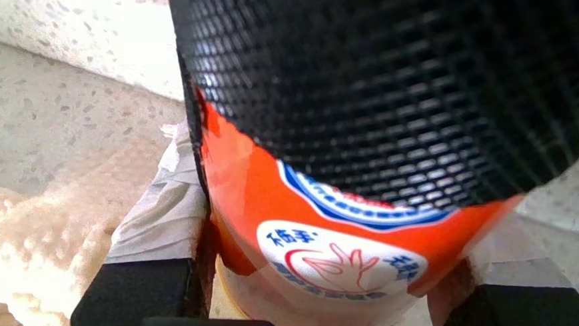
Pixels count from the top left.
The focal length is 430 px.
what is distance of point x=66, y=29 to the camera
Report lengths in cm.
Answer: Close to 15.7 centimetres.
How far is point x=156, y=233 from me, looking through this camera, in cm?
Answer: Depth: 9.2 centimetres.
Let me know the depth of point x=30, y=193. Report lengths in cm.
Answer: 14.0 centimetres or so.
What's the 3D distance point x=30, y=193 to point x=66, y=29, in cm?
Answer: The distance is about 6.2 centimetres.
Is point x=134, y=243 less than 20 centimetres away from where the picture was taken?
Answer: Yes
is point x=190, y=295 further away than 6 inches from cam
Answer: No
